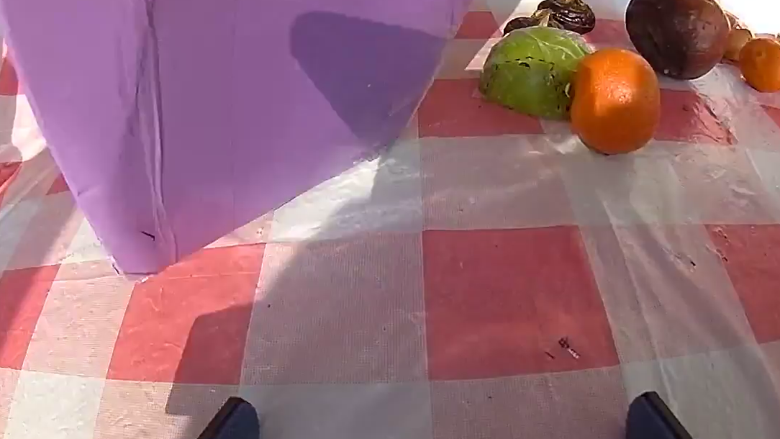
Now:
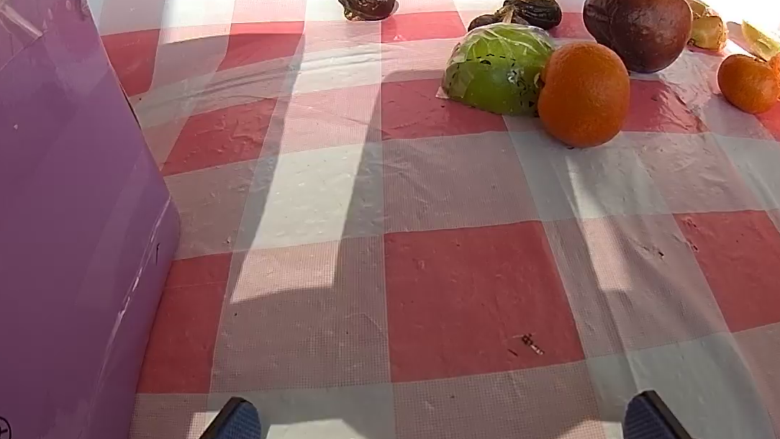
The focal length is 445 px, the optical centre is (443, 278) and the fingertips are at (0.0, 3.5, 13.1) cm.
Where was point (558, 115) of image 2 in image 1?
[590, 121]
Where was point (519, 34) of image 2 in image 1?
[556, 38]
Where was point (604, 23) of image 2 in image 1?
[642, 29]
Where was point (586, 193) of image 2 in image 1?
[621, 200]
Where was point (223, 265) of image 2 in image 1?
[256, 256]
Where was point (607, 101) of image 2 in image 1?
[637, 109]
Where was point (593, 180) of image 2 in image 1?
[628, 188]
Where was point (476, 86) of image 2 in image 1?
[514, 87]
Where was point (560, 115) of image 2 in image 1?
[593, 121]
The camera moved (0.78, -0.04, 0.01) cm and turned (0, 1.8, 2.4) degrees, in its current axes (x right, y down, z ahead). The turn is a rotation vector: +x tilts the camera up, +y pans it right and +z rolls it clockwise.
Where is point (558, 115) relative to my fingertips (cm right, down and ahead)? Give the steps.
Match in image 1: (590, 121)
Lens distortion: too large to triangulate
Depth by eye ≈ 16.8 cm
Right of the camera ≈ 4.6 cm
Down from the camera ≈ -6.6 cm
From the fingertips = (right, down, depth) − fingertips = (4.6, -6.6, 16.8) − (0.0, 3.5, 13.1) = (4.6, -10.1, 3.7) cm
Between the fingers? no
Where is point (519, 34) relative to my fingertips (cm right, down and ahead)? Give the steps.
Match in image 1: (556, 38)
Lens distortion: too large to triangulate
Depth by eye ≈ 18.9 cm
Right of the camera ≈ 3.6 cm
Down from the camera ≈ -11.8 cm
From the fingertips = (right, down, depth) − fingertips = (3.6, -11.8, 18.9) − (0.0, 3.5, 13.1) = (3.6, -15.3, 5.8) cm
Between the fingers? no
